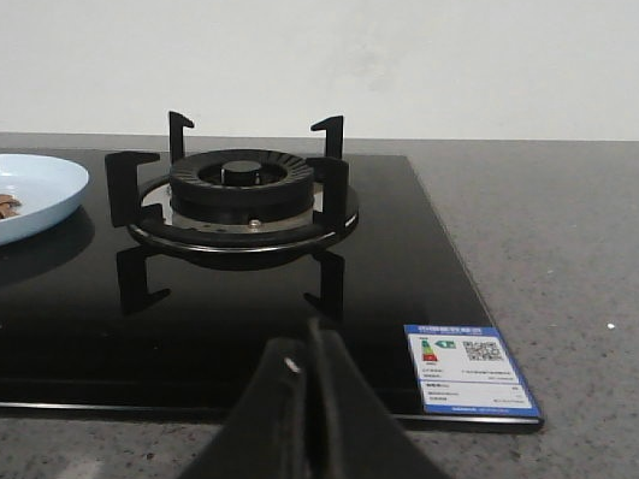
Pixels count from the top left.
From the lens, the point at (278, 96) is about 70.9 cm away.
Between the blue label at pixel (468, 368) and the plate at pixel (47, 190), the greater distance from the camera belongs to the plate.
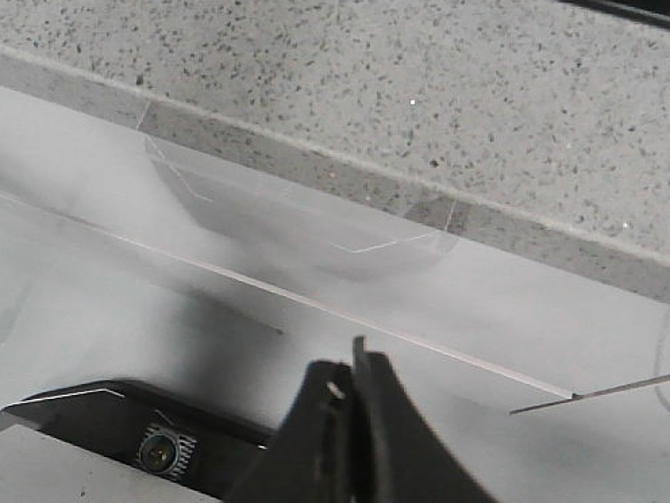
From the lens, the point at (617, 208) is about 22.2 cm away.
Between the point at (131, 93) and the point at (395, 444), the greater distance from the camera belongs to the point at (131, 93).
